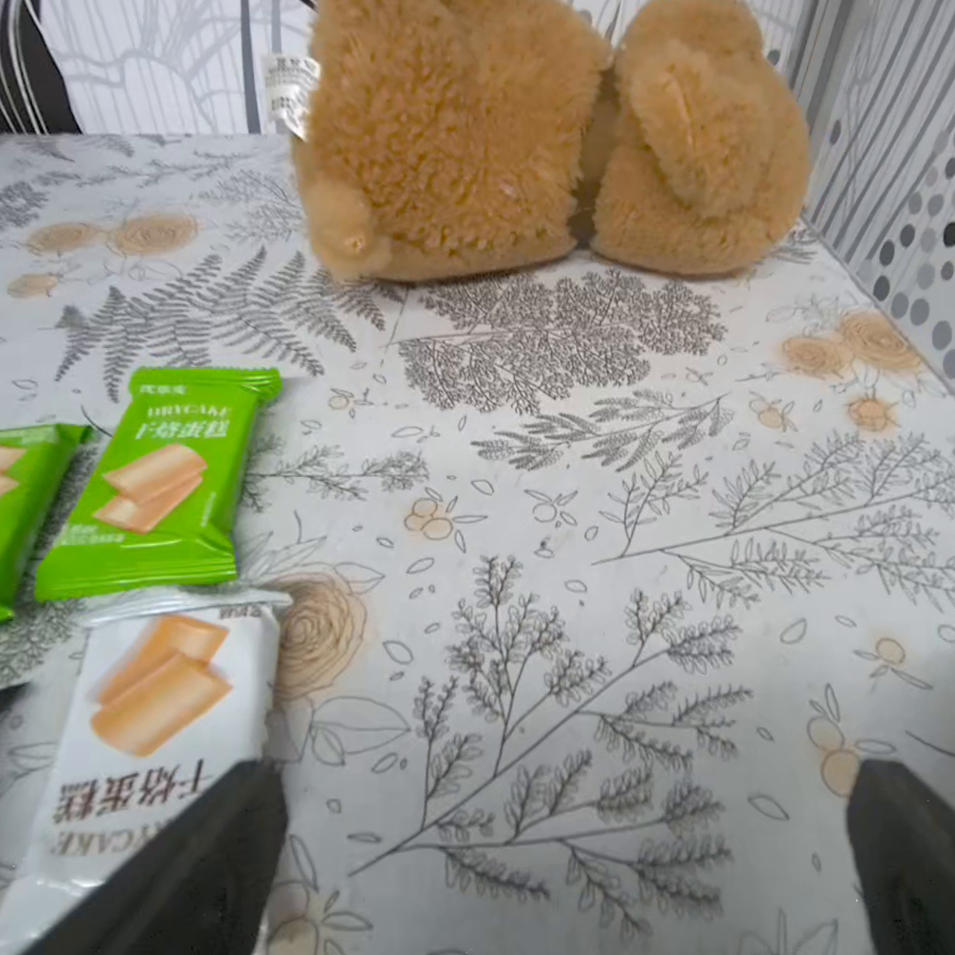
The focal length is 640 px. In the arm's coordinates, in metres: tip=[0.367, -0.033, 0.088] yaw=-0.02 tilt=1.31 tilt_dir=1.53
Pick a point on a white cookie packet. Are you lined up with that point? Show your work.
White cookie packet: pixel (180, 658)
Where the gripper would land if lowered vertically: (544, 935)
Error right in the picture: about -0.096 m
Error up in the picture: about 0.048 m
Picture right, in the arm's axes = (cos(yaw), sin(yaw)) = (cos(-0.02), sin(-0.02)) = (1.000, -0.020)
Picture up, in the arm's axes = (-sin(yaw), cos(yaw)) = (0.020, 1.000)
Move = error right * picture right + error up * picture up = -0.096 * (1.000, -0.020) + 0.048 * (0.020, 1.000) = (-0.095, 0.050) m
New position = tip + move = (0.367, -0.033) + (-0.095, 0.050) = (0.272, 0.017) m
Length of the move = sqrt((-0.095)^2 + 0.050^2) = 0.107 m
Lined up (within 0.02 m)? 0.107 >= 0.02, so no
